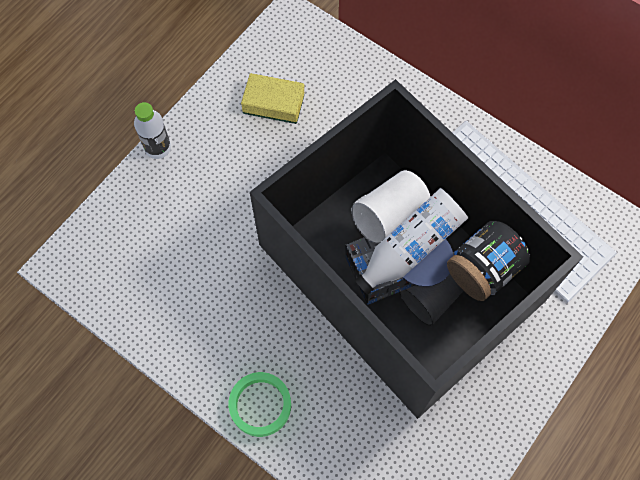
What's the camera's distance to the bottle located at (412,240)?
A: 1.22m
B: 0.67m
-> A: 1.22m
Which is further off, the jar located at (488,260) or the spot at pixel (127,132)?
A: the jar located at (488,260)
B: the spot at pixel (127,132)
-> B: the spot at pixel (127,132)
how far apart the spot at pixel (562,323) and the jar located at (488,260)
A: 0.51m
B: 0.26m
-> B: 0.26m
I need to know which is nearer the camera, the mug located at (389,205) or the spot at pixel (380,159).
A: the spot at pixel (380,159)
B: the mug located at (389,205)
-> B: the mug located at (389,205)
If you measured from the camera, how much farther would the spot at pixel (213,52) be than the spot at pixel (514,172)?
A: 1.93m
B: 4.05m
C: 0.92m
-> C: 0.92m
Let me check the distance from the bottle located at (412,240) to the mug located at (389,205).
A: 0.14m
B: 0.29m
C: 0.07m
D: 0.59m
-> C: 0.07m
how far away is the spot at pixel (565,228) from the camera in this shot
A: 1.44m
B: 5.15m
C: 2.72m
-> A: 1.44m
